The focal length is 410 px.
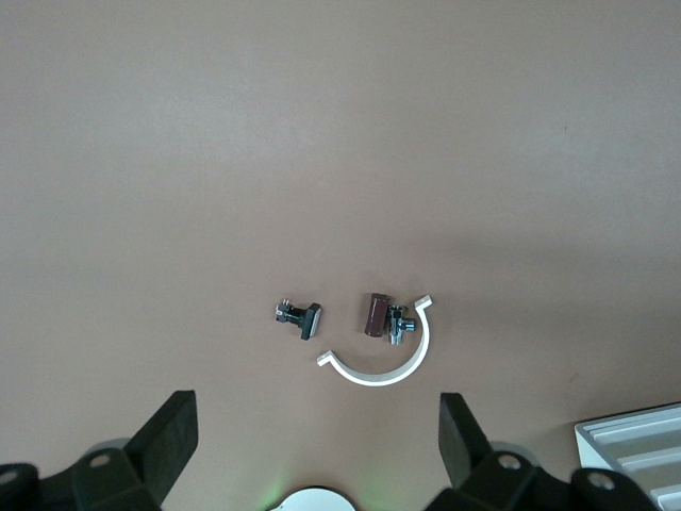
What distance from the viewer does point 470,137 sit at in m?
0.58

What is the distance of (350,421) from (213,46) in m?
0.60

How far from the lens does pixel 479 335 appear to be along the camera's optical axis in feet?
2.09

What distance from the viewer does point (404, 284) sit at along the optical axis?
0.62 metres

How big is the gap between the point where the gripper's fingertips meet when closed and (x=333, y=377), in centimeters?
51.0

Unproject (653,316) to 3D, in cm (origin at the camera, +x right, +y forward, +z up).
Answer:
(47.5, 62.6, -8.7)

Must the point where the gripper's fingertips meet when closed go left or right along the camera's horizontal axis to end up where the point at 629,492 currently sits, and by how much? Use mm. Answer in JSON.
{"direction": "right", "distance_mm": 75}

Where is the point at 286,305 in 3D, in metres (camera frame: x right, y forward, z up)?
(-0.087, 0.630, -0.068)

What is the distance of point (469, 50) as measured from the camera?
0.56m

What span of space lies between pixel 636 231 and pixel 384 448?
20.22 inches

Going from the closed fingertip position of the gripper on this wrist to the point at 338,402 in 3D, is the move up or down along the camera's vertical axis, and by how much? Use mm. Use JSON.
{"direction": "down", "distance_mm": 169}

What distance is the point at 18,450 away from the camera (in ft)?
2.31

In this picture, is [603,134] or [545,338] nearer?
[603,134]

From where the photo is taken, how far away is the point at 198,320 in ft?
2.12

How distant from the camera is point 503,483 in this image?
97 millimetres

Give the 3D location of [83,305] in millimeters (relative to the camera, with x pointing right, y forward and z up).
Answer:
(-411, 646, -71)

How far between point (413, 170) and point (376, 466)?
488 mm

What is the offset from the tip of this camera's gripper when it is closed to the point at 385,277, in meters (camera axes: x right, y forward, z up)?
(0.073, 0.459, 0.036)

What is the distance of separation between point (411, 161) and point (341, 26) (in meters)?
0.20

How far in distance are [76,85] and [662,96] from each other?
32.09 inches

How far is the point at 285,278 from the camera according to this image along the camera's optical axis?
0.63 m

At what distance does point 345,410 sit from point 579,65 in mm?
610

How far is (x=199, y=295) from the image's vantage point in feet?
2.09

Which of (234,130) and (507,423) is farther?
(507,423)
